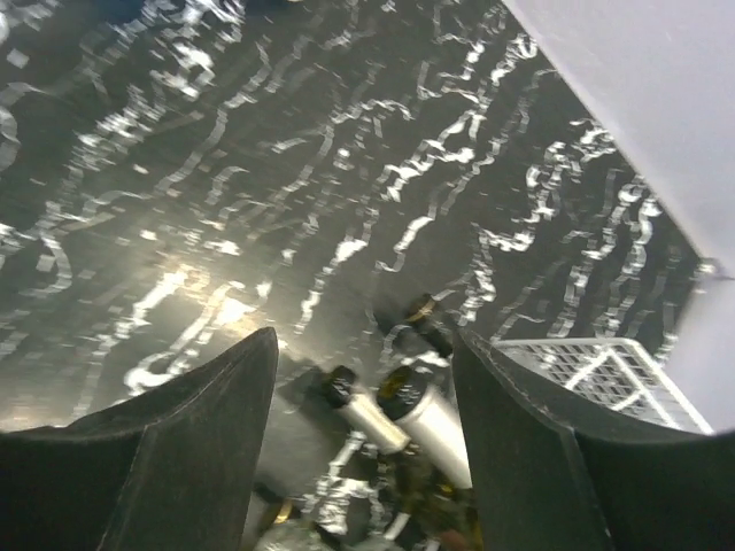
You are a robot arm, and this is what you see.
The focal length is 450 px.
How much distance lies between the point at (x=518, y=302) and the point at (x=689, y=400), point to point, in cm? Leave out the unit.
25.8
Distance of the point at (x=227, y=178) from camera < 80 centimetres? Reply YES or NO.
YES
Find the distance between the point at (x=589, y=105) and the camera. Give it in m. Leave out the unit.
0.535
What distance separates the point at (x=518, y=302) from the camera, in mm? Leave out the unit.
456
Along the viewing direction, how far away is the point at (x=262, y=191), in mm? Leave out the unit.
361
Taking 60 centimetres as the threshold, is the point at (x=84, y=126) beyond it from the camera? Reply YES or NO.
NO
